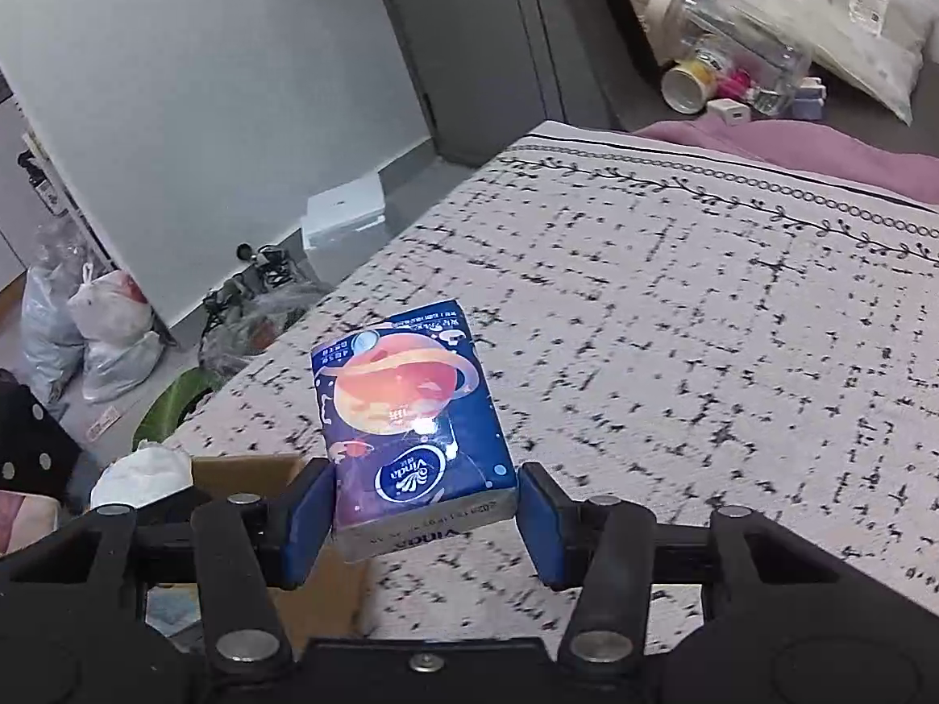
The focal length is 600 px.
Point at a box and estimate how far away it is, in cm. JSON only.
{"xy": [415, 442], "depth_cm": 13.9}
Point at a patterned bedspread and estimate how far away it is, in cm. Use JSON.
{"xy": [697, 329], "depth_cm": 37.0}
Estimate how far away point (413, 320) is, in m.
0.166
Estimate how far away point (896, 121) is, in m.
0.510
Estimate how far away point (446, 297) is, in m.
0.481
